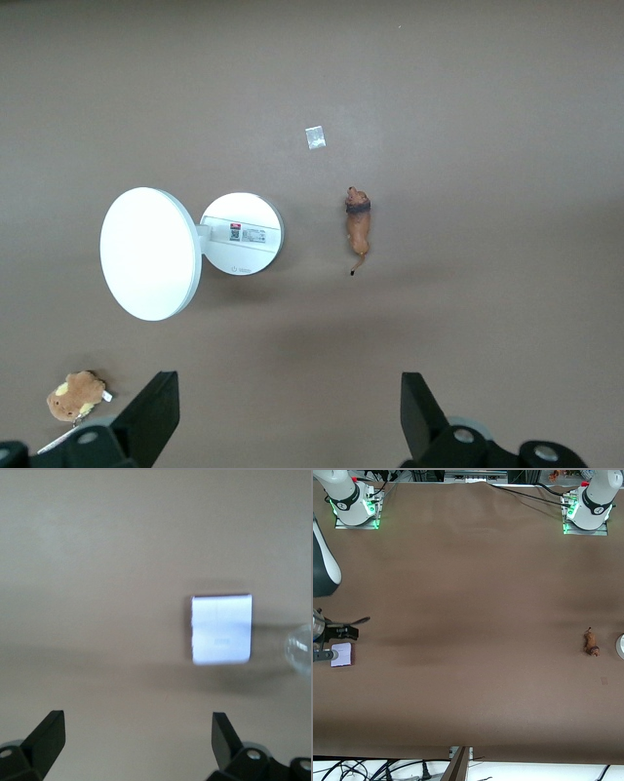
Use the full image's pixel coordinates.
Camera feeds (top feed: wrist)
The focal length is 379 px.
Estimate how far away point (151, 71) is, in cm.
55.5
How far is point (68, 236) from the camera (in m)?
0.589
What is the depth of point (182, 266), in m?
0.324
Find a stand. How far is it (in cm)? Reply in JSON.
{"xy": [241, 233], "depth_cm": 54.4}
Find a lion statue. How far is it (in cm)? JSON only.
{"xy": [359, 223], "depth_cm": 51.4}
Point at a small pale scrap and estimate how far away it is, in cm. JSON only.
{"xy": [315, 136], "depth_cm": 55.5}
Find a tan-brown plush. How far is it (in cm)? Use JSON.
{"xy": [76, 395], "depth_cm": 58.6}
